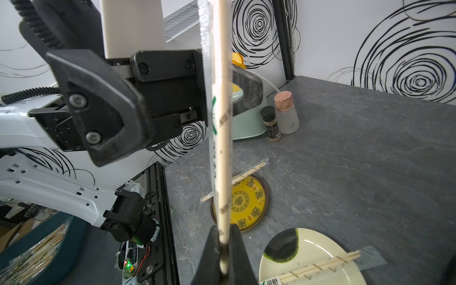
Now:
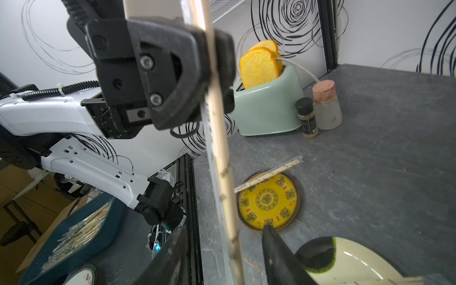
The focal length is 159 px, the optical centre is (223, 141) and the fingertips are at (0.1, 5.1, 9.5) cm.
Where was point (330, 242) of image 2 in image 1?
[293, 233]
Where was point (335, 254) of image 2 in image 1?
[298, 243]
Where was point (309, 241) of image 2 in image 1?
[276, 235]
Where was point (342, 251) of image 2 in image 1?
[303, 239]
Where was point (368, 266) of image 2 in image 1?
[322, 249]
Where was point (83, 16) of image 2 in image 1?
[46, 32]
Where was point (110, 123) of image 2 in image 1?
[68, 134]
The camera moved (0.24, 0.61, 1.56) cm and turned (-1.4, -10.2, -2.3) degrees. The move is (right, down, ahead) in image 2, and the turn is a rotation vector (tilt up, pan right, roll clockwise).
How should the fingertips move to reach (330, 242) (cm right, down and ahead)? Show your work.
Match in image 1: (293, 233)
Lens distortion: small
Corrected for the turn = (293, 233) rotated by (1.4, 10.2, 2.3) degrees = (324, 240)
Parallax in x = 324 - 330 = -6 px, too small to triangulate
Estimated depth ~ 25.9 cm
Right of the camera ~ 17.4 cm
Down from the camera ~ 15.2 cm
Offset = (right, down, depth) - fingertips = (17.4, 15.2, 25.9) - (0.1, 5.1, 9.5) = (17.3, 10.1, 16.4) cm
If I closed now, would that point be between the fingertips? no
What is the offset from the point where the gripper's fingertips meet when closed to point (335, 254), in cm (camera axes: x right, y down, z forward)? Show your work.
Match in image 1: (298, 243)
Lens distortion: small
Corrected for the turn = (298, 243) rotated by (1.4, 10.2, 2.3) degrees = (330, 252)
Parallax in x = 330 - 335 = -5 px, too small to triangulate
Estimated depth ~ 25.2 cm
Right of the camera ~ 17.8 cm
Down from the camera ~ 16.7 cm
Offset = (right, down, depth) - fingertips = (17.8, 16.7, 25.2) - (0.1, 5.1, 9.5) = (17.7, 11.6, 15.7) cm
If I closed now, would that point be between the fingertips? no
